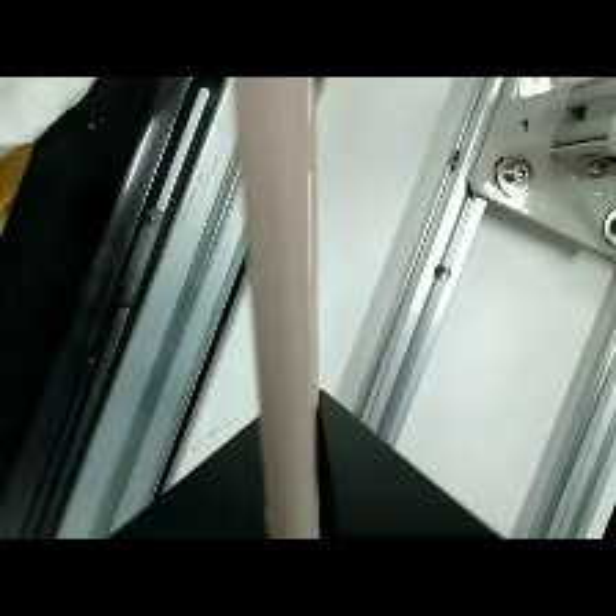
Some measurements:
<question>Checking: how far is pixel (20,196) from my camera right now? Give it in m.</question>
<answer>0.283m</answer>
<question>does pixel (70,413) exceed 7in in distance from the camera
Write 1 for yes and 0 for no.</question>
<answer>1</answer>
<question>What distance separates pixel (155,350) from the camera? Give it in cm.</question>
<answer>30.3cm</answer>
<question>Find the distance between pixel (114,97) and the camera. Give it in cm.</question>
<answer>28.8cm</answer>
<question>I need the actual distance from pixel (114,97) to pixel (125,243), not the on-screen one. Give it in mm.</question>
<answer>63mm</answer>
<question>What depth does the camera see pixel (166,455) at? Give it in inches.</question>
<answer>12.2in</answer>
